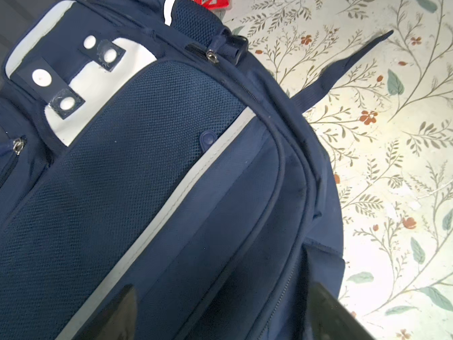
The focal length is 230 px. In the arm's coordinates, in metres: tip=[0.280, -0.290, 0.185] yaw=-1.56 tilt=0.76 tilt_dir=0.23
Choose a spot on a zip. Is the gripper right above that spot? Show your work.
Zip: pixel (20, 142)
Where the gripper would land: (236, 274)
Offset right in the image ≈ -0.198 m
Offset up in the image ≈ 0.101 m
Image right, in the arm's axes = (cos(yaw), sin(yaw)) = (cos(-1.56), sin(-1.56)) = (0.011, -1.000)
Image up, in the arm's axes = (-sin(yaw), cos(yaw)) = (1.000, 0.011)
Move = offset right × image right + offset up × image up = -0.198 × (0.011, -1.000) + 0.101 × (1.000, 0.011) = (0.099, 0.199) m
Goal = tip + move = (0.280, -0.290) + (0.099, 0.199) = (0.379, -0.091) m
Length of the move = √(0.099² + 0.199²) = 0.222 m
Lined up (within 0.02 m)? 0.222 ≥ 0.02, so no
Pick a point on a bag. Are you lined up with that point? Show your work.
Bag: pixel (138, 167)
Where the gripper would land: (236, 274)
Offset right in the image ≈ -0.073 m
Offset up in the image ≈ 0.071 m
Image right, in the arm's axes = (cos(yaw), sin(yaw)) = (cos(-1.56), sin(-1.56)) = (0.011, -1.000)
Image up, in the arm's axes = (-sin(yaw), cos(yaw)) = (1.000, 0.011)
Move = offset right × image right + offset up × image up = -0.073 × (0.011, -1.000) + 0.071 × (1.000, 0.011) = (0.070, 0.074) m
Goal = tip + move = (0.280, -0.290) + (0.070, 0.074) = (0.350, -0.216) m
Length of the move = √(0.070² + 0.074²) = 0.102 m
Lined up (within 0.02 m)? 0.102 ≥ 0.02, so no
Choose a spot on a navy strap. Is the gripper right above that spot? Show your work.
Navy strap: pixel (313, 93)
Where the gripper would land: (236, 274)
Offset right in the image ≈ 0.089 m
Offset up in the image ≈ 0.182 m
Image right, in the arm's axes = (cos(yaw), sin(yaw)) = (cos(-1.56), sin(-1.56)) = (0.011, -1.000)
Image up, in the arm's axes = (-sin(yaw), cos(yaw)) = (1.000, 0.011)
Move = offset right × image right + offset up × image up = 0.089 × (0.011, -1.000) + 0.182 × (1.000, 0.011) = (0.183, -0.087) m
Goal = tip + move = (0.280, -0.290) + (0.183, -0.087) = (0.463, -0.377) m
Length of the move = √(0.183² + (-0.087)²) = 0.203 m
Lined up (within 0.02 m)? 0.203 ≥ 0.02, so no
